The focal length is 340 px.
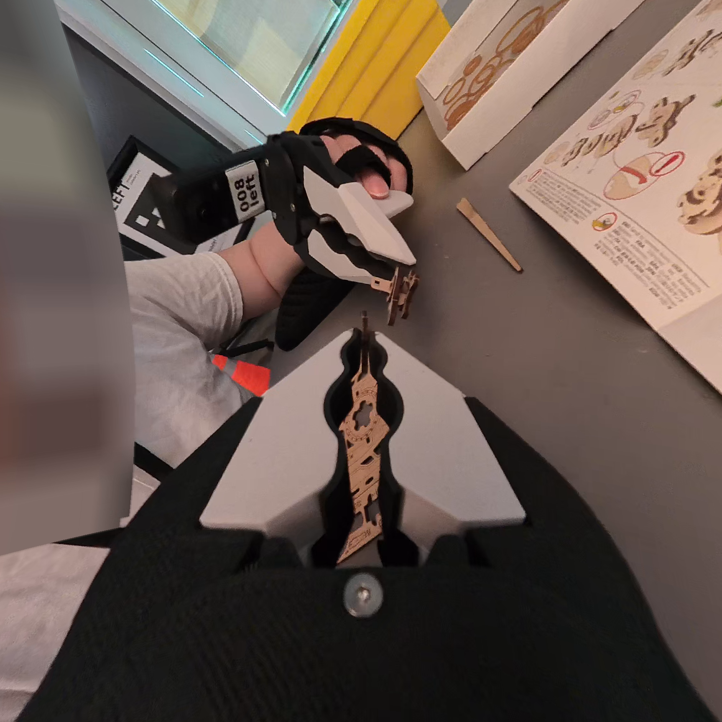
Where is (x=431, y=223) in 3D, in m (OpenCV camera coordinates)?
(0.061, -0.119, 0.288)

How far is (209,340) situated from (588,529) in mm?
492

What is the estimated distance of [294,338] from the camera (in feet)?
1.35

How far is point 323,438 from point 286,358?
359 mm

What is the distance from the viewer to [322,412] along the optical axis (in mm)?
90

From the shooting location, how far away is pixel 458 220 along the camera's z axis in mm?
258

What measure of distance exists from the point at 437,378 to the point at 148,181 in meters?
0.97

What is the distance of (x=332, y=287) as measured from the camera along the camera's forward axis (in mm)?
362

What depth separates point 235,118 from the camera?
2.35 meters

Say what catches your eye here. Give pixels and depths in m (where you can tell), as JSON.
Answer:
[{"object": "assembly", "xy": [402, 298], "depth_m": 0.181}, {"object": "wooden wedge stick", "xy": [489, 235], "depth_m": 0.217}, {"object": "white box", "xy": [511, 59]}]

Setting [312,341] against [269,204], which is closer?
[269,204]

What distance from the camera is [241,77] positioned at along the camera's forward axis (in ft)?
7.45

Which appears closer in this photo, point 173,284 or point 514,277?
point 514,277

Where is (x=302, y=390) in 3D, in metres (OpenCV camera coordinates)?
(-0.017, 0.009, 0.099)

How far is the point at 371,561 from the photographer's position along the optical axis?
0.626ft

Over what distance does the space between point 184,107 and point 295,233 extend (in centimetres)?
263.3

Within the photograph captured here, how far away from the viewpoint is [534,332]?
167 millimetres

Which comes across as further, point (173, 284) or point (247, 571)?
point (173, 284)
